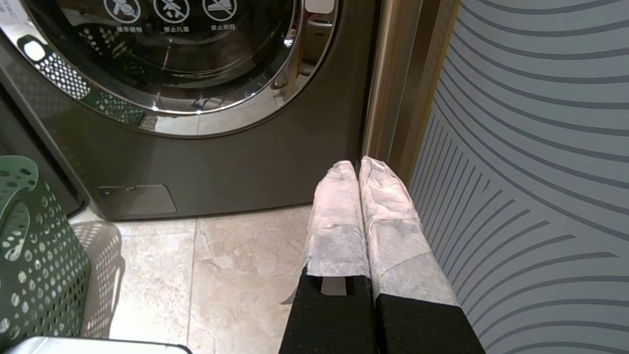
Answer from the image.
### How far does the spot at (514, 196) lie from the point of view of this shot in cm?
It's about 25.8 cm away.

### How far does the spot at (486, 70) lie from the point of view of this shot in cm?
It's about 26.1 cm away.

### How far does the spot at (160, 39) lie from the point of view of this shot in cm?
It's about 67.2 cm away.

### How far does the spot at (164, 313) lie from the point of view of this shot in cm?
It's about 87.2 cm away.

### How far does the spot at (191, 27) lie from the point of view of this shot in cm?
It's about 66.3 cm away.

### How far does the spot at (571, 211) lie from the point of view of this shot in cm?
It's about 20.2 cm away.

